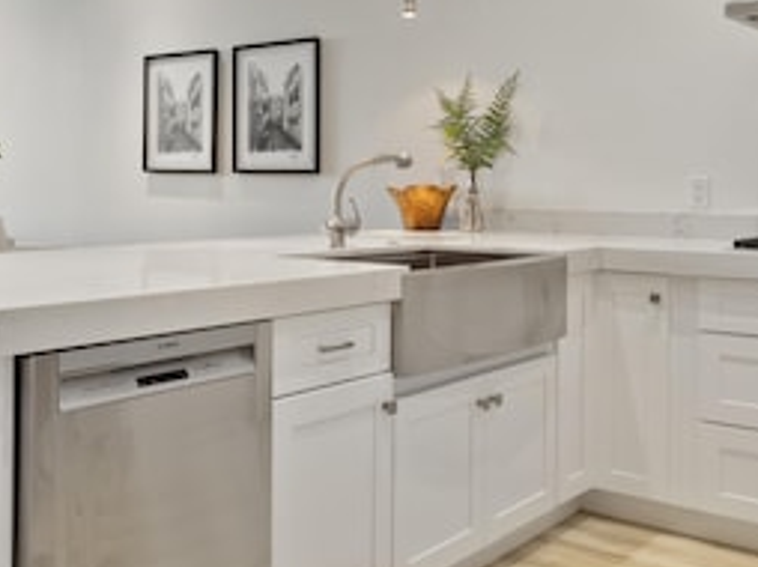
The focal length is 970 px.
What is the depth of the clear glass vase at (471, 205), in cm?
422.7
